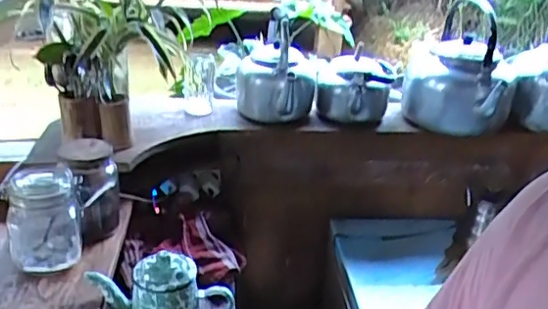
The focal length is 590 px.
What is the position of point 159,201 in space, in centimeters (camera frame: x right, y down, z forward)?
(-25.3, 10.4, 129.3)

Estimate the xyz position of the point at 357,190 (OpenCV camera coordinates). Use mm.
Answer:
(206, 90, 1457)

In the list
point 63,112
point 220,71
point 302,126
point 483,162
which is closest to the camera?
point 63,112

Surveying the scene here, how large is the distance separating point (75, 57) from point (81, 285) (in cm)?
42.9

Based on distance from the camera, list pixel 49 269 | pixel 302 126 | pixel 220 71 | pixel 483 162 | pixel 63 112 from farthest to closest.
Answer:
pixel 220 71 → pixel 483 162 → pixel 302 126 → pixel 63 112 → pixel 49 269

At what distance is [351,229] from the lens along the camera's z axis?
4.626 ft

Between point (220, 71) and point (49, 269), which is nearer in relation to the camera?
point (49, 269)

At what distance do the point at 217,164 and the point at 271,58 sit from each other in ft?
0.875

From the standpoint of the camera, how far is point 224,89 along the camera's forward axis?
2.823m

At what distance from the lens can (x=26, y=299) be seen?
0.862 metres

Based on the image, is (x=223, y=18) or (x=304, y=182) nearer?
(x=304, y=182)

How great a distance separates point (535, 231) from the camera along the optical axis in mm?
295

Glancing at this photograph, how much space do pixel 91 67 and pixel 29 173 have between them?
246 mm

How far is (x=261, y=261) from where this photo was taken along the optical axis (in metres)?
1.502

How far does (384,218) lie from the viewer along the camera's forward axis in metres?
1.474

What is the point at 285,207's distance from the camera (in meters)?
1.453

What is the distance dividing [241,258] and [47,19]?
0.597 metres

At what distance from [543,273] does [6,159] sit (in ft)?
4.259

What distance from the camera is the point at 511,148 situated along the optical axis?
4.761ft

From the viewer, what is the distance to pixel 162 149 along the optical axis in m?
1.207

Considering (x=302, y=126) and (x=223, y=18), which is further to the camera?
(x=223, y=18)

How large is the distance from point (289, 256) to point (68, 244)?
0.645 meters

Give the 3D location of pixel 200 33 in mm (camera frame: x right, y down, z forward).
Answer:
(-340, -557, 2726)
